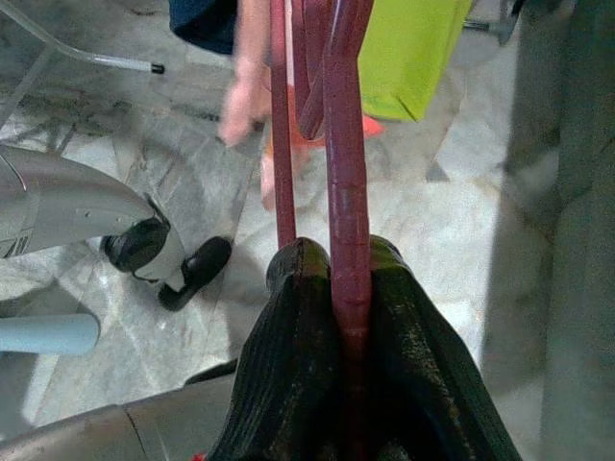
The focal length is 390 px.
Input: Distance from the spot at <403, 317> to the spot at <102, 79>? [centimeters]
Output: I get 115.1 centimeters.
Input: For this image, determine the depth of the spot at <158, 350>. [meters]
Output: Depth: 0.771 meters.
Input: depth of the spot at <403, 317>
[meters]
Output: Looks like 0.062 meters.
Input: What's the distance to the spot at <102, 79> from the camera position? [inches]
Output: Somewhere near 39.1 inches.
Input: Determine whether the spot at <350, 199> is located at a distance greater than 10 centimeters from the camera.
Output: Nope.
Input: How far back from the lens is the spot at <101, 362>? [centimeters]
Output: I'd estimate 78.1 centimeters.
